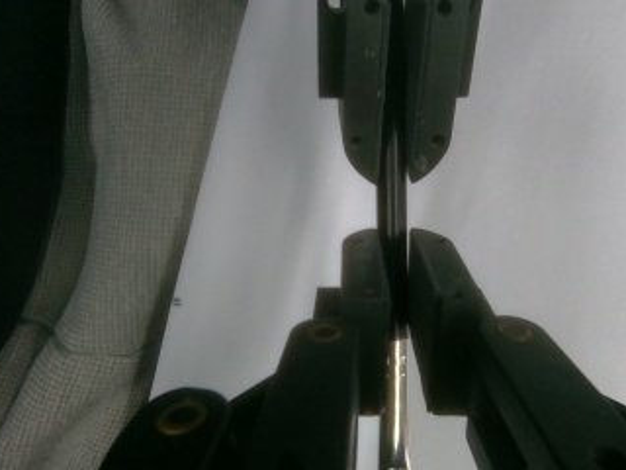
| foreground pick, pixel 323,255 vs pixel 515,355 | pixel 515,355 |
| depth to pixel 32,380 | 24.3 cm |
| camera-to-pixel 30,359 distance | 25.7 cm |
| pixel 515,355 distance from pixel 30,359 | 27.8 cm |
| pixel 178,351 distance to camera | 17.1 cm |
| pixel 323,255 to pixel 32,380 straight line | 18.5 cm |
